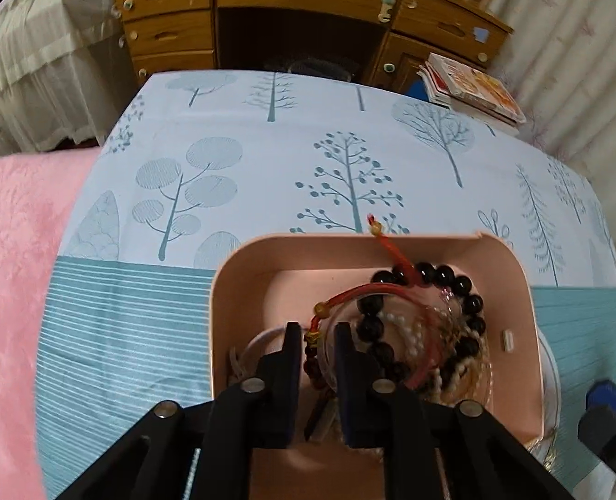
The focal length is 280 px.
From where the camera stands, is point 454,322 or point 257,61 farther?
point 257,61

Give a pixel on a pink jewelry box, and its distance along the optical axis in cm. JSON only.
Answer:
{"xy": [517, 298], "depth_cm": 13.8}

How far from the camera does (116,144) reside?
0.639ft

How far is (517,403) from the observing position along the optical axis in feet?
0.402

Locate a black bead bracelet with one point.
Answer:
(462, 285)

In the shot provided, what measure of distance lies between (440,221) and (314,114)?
0.138 m

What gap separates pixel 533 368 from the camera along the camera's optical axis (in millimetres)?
117

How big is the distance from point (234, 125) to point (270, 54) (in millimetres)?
984

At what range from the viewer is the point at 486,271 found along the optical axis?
0.160 meters

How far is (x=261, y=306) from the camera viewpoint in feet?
0.509

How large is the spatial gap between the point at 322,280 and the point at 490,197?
18.2cm

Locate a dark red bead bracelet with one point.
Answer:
(312, 358)

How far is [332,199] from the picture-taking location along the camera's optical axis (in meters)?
0.194

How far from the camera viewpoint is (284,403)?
7.3 centimetres

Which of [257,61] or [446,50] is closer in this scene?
[446,50]

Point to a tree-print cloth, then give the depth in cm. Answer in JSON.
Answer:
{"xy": [268, 169], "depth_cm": 19.8}

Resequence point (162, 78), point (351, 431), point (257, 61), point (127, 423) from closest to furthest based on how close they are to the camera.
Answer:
point (351, 431), point (127, 423), point (162, 78), point (257, 61)

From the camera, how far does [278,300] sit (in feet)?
0.522

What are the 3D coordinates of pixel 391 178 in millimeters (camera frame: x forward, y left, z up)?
(210, -65, 56)

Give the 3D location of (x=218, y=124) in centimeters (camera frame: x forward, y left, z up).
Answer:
(21.2, 7.4, 10.5)

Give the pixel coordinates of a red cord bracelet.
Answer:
[361, 291]

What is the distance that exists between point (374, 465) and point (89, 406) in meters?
0.180
